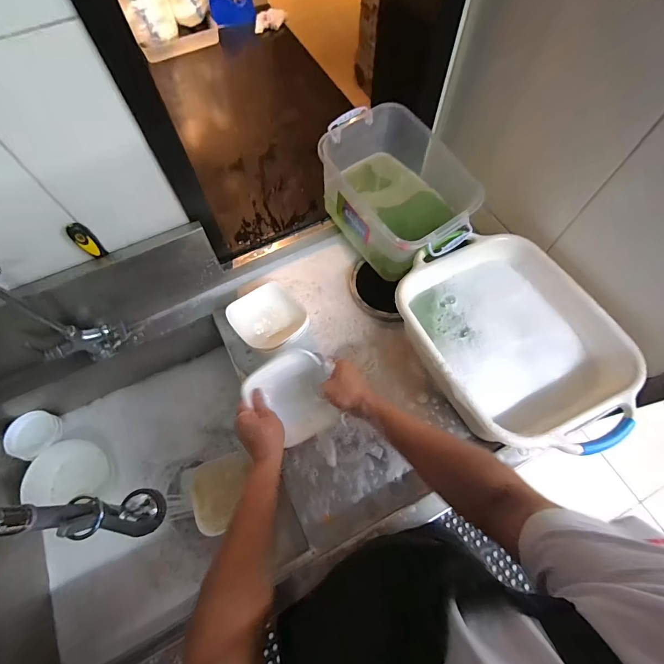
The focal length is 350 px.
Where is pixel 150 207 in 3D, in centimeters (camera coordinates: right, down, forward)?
(-35.4, -24.2, 68.0)

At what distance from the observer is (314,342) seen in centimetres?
81.8

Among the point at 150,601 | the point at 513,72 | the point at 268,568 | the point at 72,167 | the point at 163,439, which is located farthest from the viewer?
the point at 163,439

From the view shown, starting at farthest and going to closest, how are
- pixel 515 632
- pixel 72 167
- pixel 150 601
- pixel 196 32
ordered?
pixel 196 32
pixel 150 601
pixel 72 167
pixel 515 632

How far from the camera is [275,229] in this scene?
2.940ft

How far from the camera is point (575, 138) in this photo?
0.597 meters

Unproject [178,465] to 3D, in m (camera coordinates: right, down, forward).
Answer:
(-0.386, 0.337, 0.853)

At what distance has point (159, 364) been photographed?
3.189 feet

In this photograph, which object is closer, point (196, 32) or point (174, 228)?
point (174, 228)

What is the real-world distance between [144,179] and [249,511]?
0.598m

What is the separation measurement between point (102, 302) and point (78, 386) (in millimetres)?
291

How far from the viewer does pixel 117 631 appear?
2.265ft

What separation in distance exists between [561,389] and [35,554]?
1.164 metres

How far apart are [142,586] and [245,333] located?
596mm

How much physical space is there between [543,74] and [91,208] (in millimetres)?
807

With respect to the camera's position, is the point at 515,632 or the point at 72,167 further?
the point at 72,167

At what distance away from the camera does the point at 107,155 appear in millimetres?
576

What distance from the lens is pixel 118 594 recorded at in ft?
2.372

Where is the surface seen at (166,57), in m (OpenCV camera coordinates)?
(-0.584, -0.964, 1.248)

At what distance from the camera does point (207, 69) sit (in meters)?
1.358

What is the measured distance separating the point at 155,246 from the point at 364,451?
597 mm

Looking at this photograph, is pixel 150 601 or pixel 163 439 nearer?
pixel 150 601

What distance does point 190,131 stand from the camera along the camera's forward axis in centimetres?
139.7
